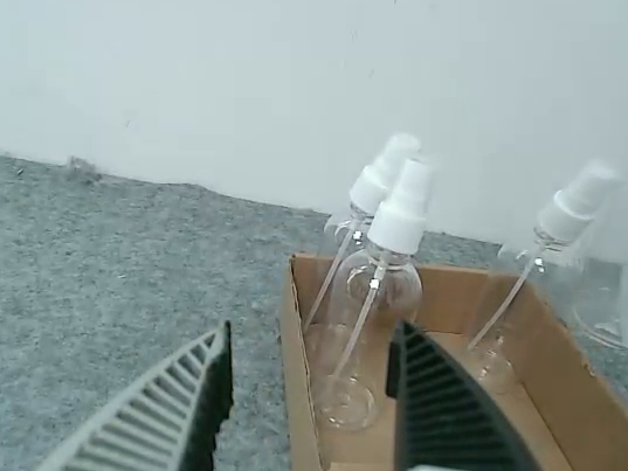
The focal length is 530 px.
Has the point at 185,341 got more than 60 centimeters of space between it and the camera? Reply YES or NO.
NO
Can you tell how far the white wall at 209,73 is from the camera in centimeters?
43.2 centimeters
How far is the box at 321,469 from where the picture was taken in centimeters?
19.6 centimeters
